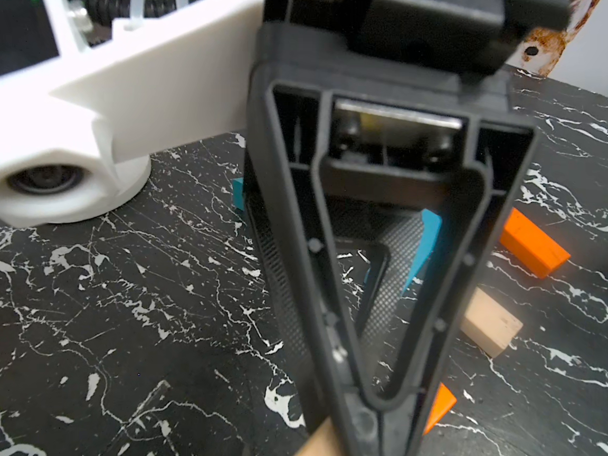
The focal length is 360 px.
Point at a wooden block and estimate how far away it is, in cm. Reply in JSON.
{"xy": [490, 324], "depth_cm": 24.7}
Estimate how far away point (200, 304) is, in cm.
25.2
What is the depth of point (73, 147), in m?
0.086
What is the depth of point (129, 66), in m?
0.090
